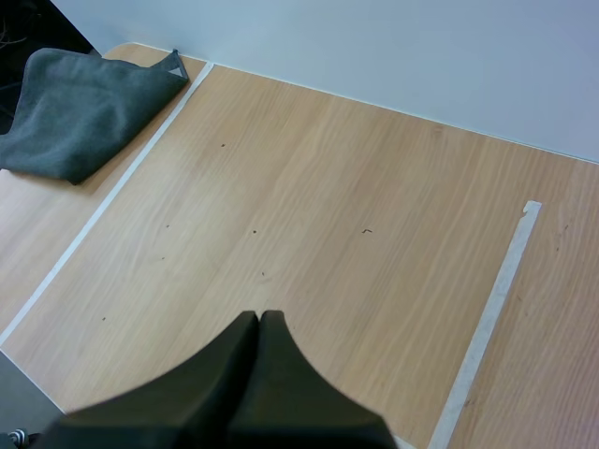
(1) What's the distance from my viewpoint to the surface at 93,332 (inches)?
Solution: Looks like 15.4 inches.
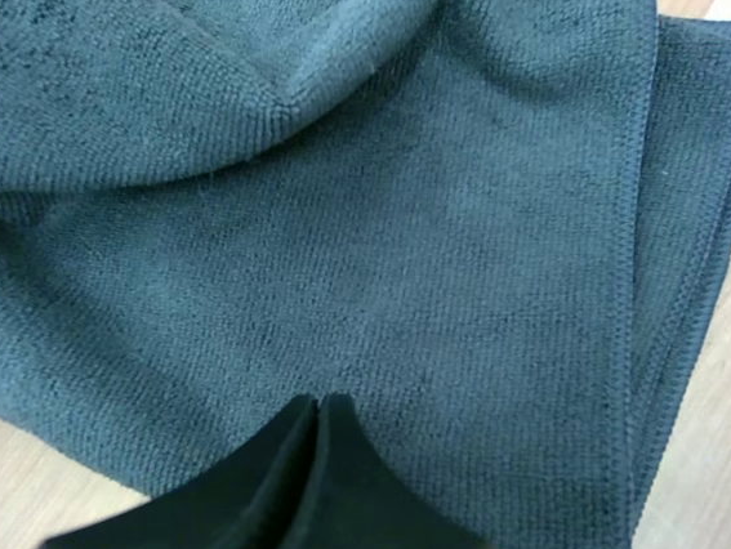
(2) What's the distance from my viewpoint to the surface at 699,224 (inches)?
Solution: Looks like 5.4 inches.
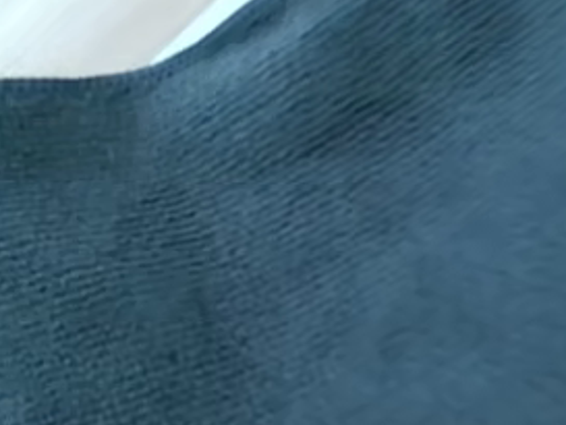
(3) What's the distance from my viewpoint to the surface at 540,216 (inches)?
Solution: Looks like 6.9 inches.
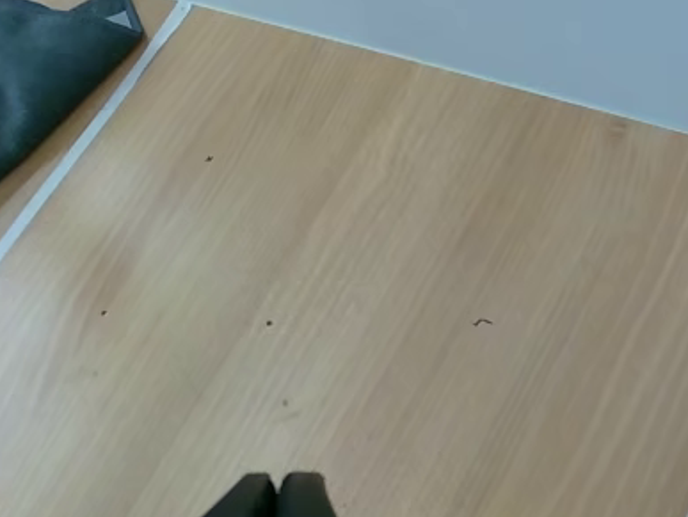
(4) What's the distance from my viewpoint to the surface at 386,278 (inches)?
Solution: Looks like 15.3 inches.
